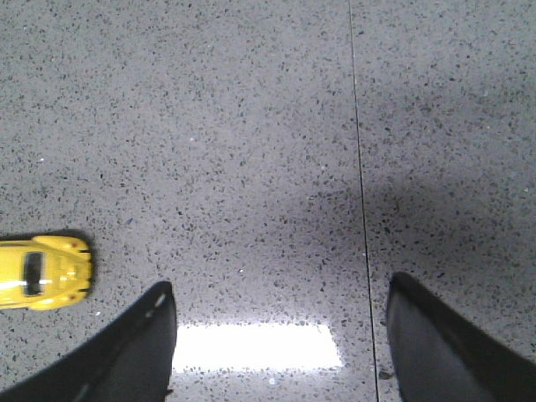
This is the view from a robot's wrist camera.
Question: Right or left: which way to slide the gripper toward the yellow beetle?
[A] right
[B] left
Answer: [B]

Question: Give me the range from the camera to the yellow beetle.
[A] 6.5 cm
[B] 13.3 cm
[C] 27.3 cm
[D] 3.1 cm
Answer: [C]

